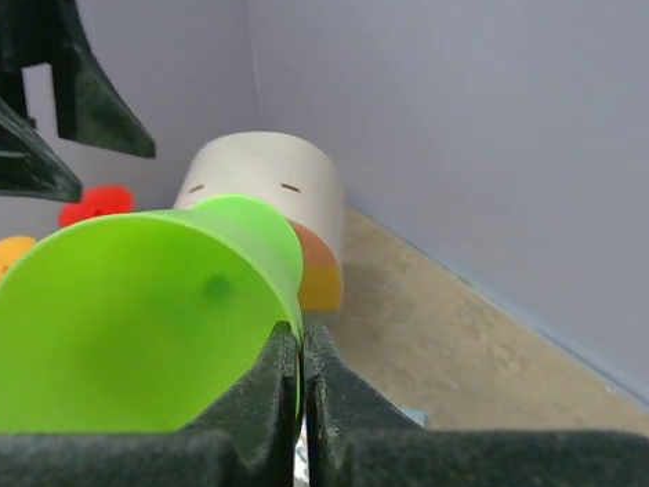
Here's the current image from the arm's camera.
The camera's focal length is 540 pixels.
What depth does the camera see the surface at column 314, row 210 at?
roughly 63.7 centimeters
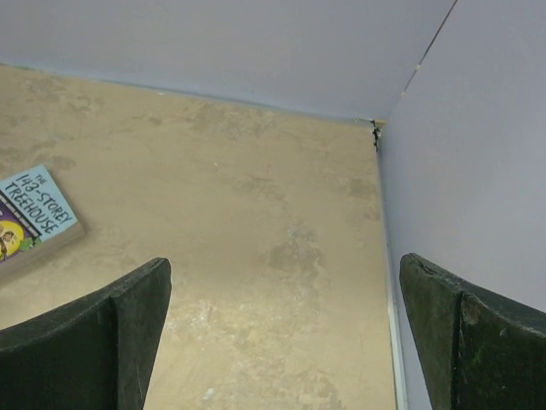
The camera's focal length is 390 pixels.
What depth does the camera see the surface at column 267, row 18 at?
roughly 62.8 centimeters
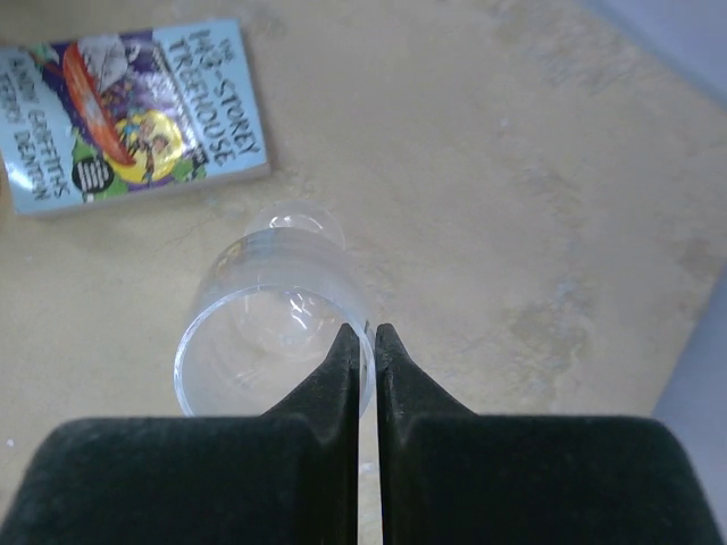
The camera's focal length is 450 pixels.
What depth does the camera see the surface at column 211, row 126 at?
roughly 36.4 centimeters
